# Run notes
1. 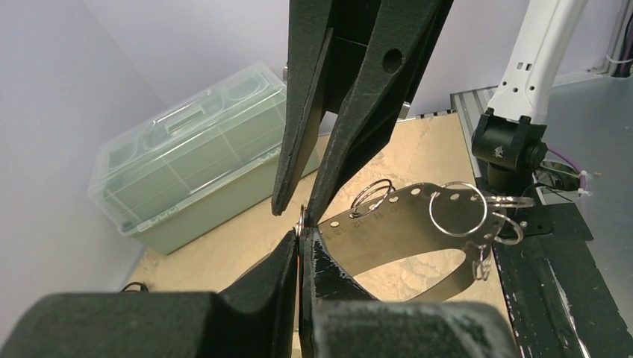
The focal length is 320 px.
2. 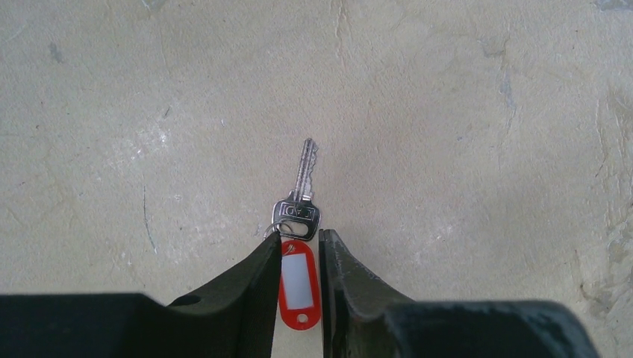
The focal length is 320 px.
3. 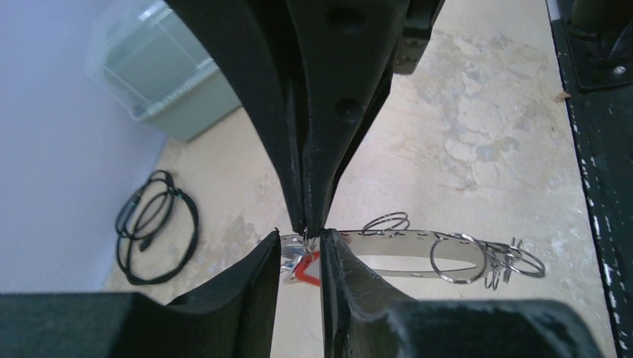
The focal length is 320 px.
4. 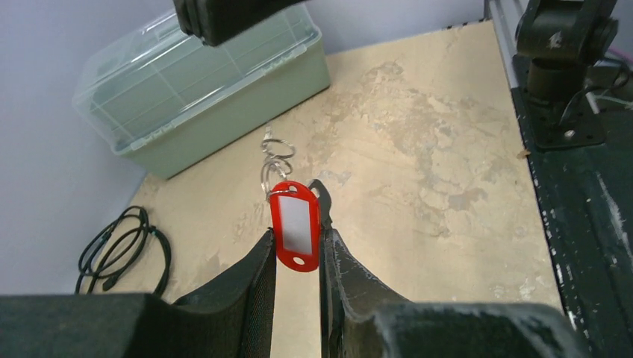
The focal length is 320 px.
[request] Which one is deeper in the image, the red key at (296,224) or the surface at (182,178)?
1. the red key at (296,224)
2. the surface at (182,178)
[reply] 2
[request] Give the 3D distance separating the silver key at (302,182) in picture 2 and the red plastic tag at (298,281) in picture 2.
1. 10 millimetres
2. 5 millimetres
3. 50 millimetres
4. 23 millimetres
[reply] 3
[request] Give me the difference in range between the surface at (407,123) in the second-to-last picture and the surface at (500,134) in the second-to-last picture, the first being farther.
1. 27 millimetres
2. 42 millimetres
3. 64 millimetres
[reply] 3
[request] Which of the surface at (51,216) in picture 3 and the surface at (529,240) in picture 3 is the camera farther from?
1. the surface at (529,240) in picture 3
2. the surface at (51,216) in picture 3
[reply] 2
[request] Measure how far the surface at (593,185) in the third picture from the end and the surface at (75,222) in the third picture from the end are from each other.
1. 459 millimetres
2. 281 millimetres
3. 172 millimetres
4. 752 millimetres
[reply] 2
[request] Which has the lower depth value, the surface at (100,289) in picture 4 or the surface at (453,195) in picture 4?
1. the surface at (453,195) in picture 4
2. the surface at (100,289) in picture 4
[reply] 1
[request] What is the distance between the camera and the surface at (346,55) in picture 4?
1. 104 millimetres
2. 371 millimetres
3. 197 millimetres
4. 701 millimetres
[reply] 4
